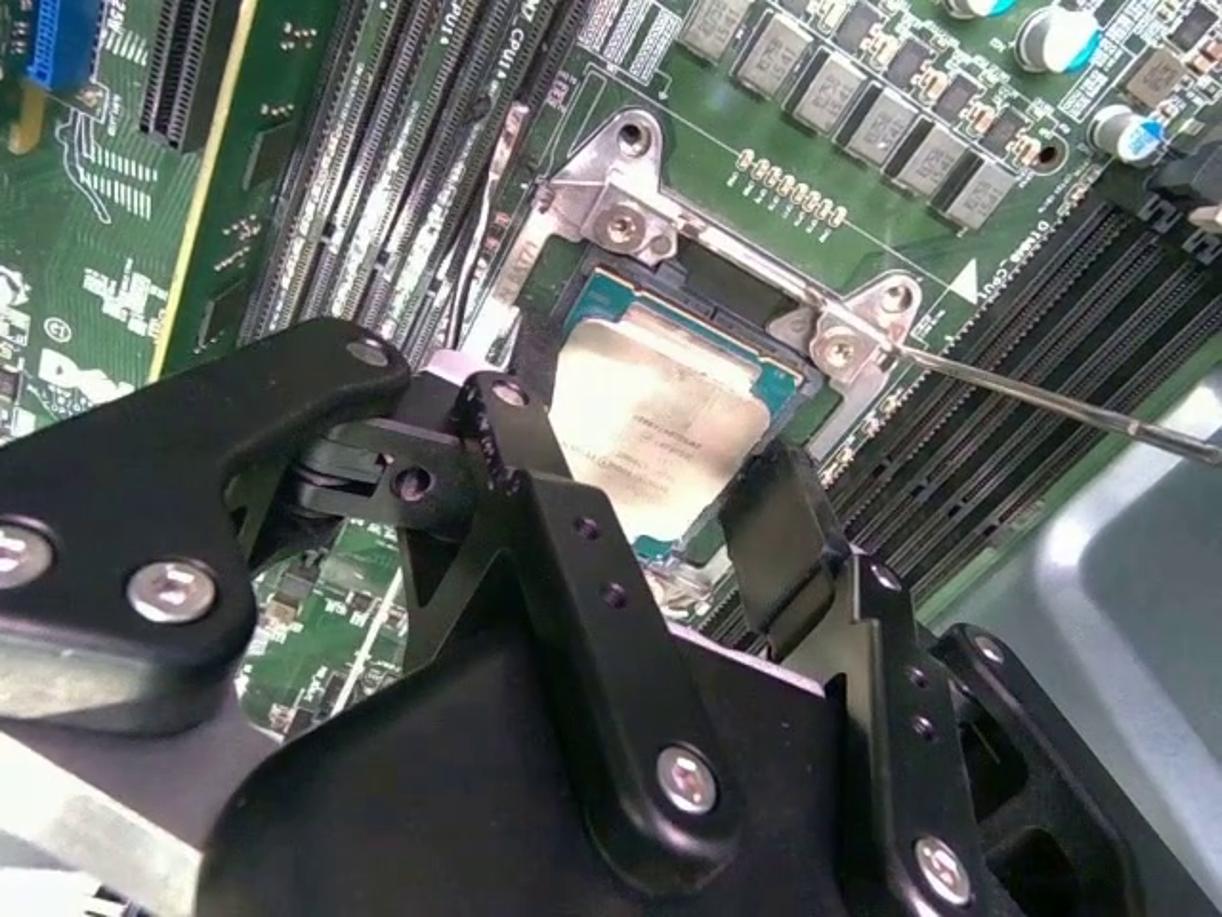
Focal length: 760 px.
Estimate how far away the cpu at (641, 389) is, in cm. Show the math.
Physical span ≈ 4.5 cm
Endpoints: (566, 326), (737, 470)
Apparent span = √((737 − 566)² + (470 − 326)²) = 224 px
Distance from the camera = focal length × physical span / apparent span = 760 × 4.5 / 224 = 15.3 cm
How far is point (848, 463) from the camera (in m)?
0.16
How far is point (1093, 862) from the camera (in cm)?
8.6
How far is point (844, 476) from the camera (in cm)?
16.1
